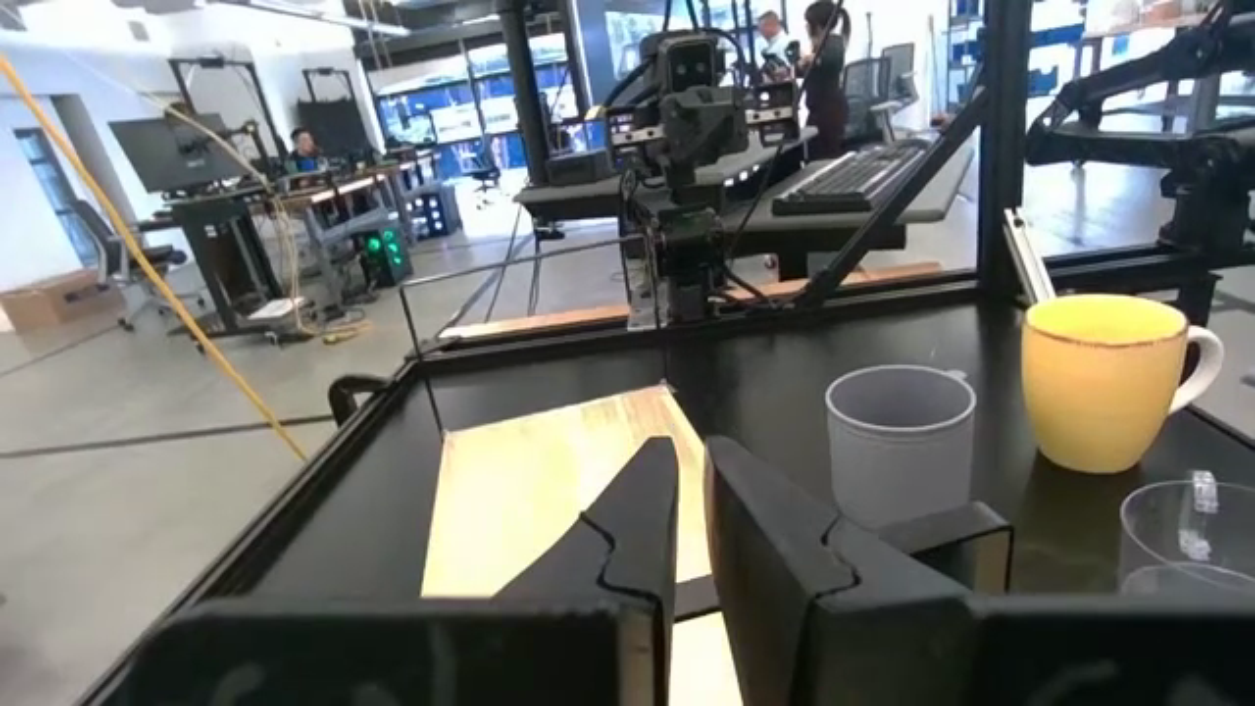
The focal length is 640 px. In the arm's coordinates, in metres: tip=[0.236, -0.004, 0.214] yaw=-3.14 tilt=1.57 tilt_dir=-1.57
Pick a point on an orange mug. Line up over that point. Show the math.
Orange mug: at (1108, 342)
Spot straight below the gripper: below the image
Gap right in the image ≈ 0.264 m
Gap up in the image ≈ 0.268 m
Image right, in the arm's axes = (cos(yaw), sin(yaw)) = (cos(-3.14), sin(-3.14)) = (-1.000, -0.002)
Image up, in the arm's axes = (-sin(yaw), cos(yaw)) = (0.002, -1.000)
Move = gap right × image right + gap up × image up = 0.264 × (-1.000, -0.002) + 0.268 × (0.002, -1.000) = (-0.263, -0.269) m
Goal = tip + move = (0.236, -0.004) + (-0.263, -0.269) = (-0.027, -0.273) m
Length of the move = √((-0.263)² + (-0.269)²) = 0.376 m
Lined up before moving (within 0.02 m)? 0.376 ≥ 0.02, so no
